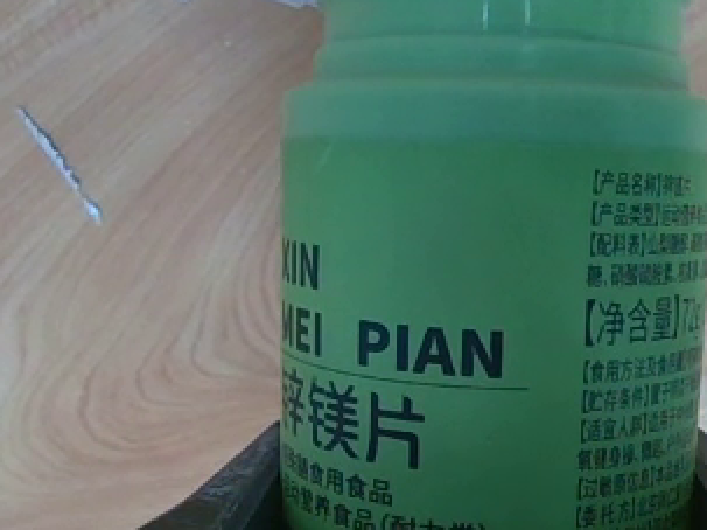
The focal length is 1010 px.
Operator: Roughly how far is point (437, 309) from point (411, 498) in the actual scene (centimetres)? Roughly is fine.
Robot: 2 cm
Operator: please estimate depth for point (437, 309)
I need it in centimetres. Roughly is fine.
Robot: 10 cm
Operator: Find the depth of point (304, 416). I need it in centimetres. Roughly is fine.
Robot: 11 cm
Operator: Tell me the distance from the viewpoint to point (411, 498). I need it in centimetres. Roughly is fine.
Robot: 10 cm
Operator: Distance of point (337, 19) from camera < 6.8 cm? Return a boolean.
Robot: false
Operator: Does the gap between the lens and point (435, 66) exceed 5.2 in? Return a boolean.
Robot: false
